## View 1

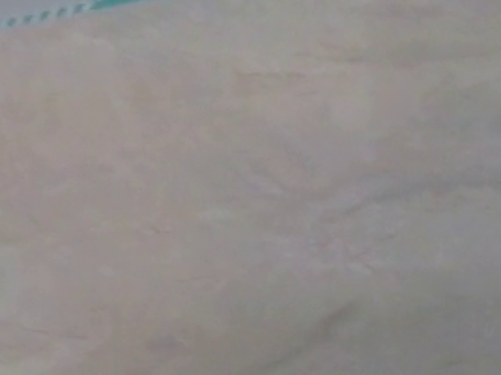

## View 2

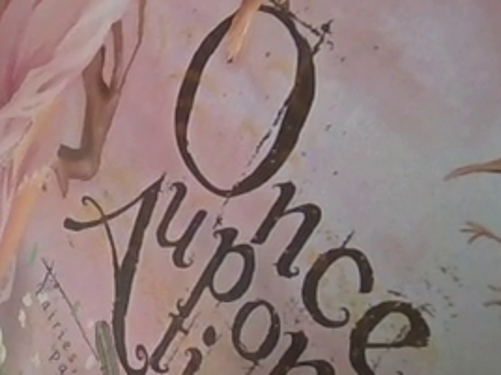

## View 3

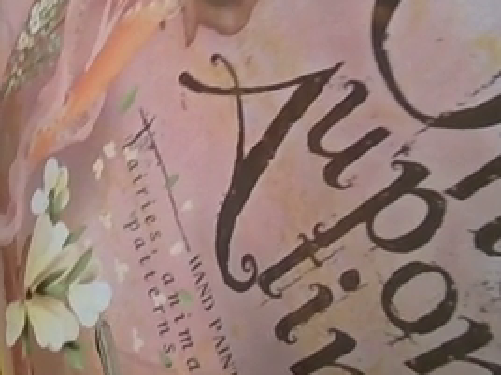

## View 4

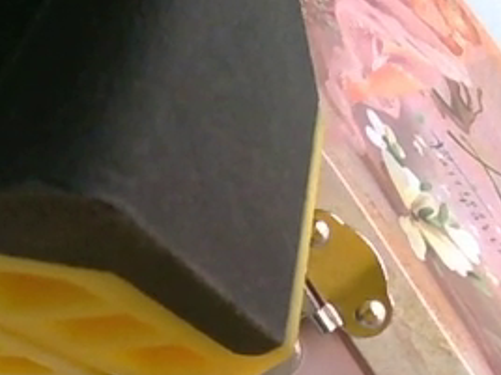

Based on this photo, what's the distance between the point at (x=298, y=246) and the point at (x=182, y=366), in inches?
0.7
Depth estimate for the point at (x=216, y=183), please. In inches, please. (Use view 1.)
13.6
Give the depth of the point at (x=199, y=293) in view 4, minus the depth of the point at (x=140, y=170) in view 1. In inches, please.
-12.2
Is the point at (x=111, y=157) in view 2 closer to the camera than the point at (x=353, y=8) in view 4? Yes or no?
Yes
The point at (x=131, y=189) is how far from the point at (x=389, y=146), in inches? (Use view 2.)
1.8
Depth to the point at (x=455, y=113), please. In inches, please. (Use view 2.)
3.2
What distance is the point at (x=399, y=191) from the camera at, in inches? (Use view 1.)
12.9
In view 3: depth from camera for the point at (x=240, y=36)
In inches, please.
4.4
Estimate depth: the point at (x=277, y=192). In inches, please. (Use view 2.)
3.8
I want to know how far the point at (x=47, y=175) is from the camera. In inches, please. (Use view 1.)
14.5
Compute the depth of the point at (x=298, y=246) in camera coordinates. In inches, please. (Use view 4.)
2.8
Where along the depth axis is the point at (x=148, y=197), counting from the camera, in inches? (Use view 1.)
13.7
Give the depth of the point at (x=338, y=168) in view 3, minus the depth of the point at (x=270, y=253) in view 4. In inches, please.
1.4
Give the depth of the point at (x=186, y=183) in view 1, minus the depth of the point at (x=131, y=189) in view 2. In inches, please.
9.2
